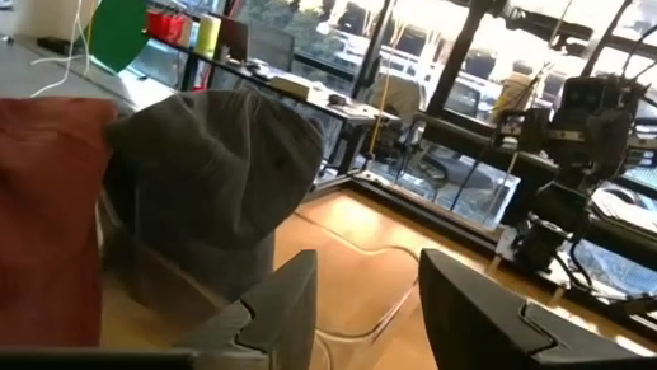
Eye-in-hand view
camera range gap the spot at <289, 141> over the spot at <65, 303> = 0.107m.
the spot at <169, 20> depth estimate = 2.333m.
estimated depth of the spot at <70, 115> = 0.249m.
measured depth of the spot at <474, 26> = 1.171m.
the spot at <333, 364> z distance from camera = 0.359m.
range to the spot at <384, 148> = 2.756m.
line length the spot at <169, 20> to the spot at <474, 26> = 1.815m.
